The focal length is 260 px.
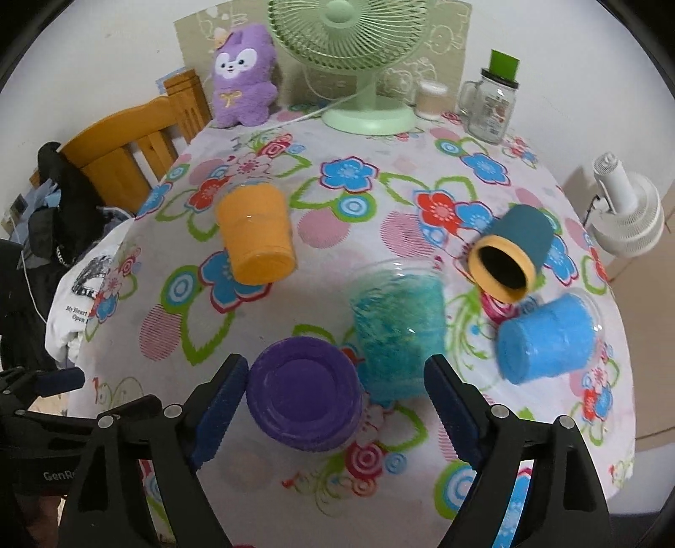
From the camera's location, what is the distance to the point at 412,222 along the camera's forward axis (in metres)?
0.263

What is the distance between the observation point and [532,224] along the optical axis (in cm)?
19.5

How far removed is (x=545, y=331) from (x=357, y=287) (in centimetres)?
16.2

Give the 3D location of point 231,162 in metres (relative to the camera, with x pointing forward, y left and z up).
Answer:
(0.348, 0.161, 0.196)

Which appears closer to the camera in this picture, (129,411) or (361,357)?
(129,411)

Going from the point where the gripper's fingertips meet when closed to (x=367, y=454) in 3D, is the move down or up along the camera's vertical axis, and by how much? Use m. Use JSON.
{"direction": "down", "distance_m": 0.084}

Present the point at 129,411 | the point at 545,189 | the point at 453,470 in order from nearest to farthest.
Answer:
1. the point at 129,411
2. the point at 453,470
3. the point at 545,189

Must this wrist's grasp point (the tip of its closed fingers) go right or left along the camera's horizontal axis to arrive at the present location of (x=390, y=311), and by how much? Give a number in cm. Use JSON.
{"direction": "right", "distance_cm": 3.1}

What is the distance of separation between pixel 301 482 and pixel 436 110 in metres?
0.587

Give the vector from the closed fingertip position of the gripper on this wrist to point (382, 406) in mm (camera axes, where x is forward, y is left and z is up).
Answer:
(48, -34, -51)

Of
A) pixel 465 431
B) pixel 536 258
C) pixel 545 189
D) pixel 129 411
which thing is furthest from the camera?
pixel 545 189

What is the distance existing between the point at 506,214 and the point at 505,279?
69 mm

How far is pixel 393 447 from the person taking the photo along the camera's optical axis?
0.161 m

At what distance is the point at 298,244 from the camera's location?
0.256 metres

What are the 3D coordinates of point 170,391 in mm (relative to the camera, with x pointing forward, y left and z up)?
(184, 147, -92)

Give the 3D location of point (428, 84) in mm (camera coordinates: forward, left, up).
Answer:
(353, -174, 383)

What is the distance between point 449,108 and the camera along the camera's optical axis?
1.420 ft

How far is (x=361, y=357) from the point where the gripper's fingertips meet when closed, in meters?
0.073

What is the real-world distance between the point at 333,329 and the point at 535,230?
0.702 ft

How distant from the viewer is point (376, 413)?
175 mm

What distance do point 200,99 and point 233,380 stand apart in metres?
0.610

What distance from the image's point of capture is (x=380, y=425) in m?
0.170

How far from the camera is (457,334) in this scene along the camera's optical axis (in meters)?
0.202

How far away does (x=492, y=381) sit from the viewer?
0.179 m

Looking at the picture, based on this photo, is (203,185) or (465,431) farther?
(203,185)

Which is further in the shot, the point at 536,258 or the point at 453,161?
the point at 453,161

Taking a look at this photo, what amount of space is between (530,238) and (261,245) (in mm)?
234
